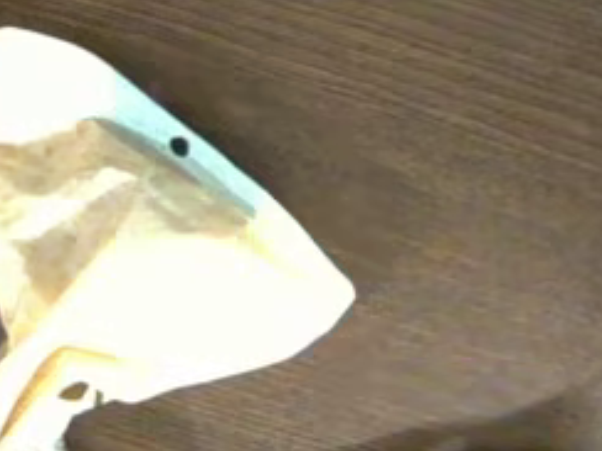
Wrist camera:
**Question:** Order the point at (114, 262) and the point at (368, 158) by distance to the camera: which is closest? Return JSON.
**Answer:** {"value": "point at (114, 262)"}

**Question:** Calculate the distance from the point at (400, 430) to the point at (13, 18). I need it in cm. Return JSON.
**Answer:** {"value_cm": 21.4}

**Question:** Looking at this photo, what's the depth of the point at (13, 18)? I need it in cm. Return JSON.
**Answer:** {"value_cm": 30.4}

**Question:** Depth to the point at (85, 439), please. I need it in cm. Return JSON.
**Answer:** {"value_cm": 29.3}

